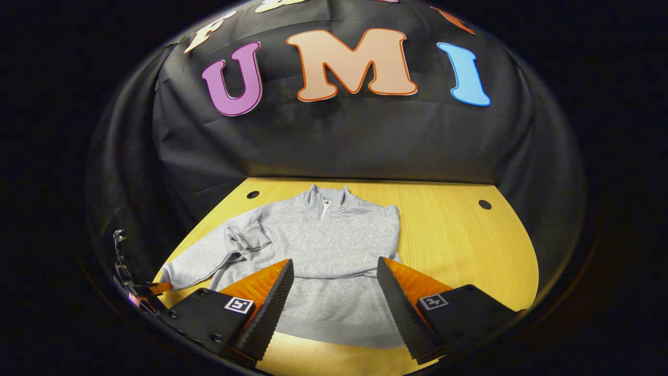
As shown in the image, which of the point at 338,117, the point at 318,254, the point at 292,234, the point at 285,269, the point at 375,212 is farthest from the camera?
the point at 338,117

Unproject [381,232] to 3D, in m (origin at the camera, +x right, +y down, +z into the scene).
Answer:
(0.104, 0.100, 0.353)

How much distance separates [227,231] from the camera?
1.173 feet

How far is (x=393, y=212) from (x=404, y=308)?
1.114 feet

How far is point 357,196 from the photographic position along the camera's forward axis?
1.668 ft

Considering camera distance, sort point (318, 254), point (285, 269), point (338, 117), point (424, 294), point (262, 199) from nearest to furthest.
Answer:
point (424, 294)
point (285, 269)
point (318, 254)
point (338, 117)
point (262, 199)

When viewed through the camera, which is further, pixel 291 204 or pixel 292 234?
pixel 291 204

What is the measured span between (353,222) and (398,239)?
0.118 metres

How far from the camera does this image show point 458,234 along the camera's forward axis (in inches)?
12.76

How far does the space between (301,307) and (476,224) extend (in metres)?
0.485

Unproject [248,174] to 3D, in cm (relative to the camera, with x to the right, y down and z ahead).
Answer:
(-37.5, -8.7, 65.5)

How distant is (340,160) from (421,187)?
0.962 feet

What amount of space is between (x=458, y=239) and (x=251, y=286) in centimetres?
43.0

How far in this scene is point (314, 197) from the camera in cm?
49.6

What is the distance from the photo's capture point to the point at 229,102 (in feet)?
1.387

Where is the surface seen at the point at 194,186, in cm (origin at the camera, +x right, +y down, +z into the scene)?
(-64.8, -3.0, 57.6)

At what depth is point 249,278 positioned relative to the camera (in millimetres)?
99

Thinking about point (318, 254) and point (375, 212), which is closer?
point (318, 254)

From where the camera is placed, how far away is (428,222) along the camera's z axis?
1.241 ft

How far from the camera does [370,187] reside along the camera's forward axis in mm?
542

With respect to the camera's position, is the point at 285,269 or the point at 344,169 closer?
the point at 285,269

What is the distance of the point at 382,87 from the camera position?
0.383 m

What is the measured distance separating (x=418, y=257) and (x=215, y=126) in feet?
2.666
